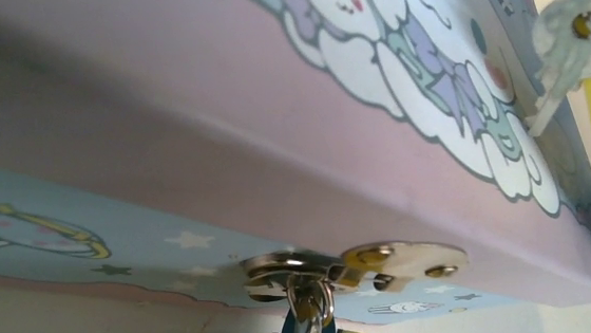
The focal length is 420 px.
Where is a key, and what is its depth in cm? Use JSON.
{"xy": [574, 58], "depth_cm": 6.6}
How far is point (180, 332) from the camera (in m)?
0.098
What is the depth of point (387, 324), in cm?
14.5
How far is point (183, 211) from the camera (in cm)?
4.5
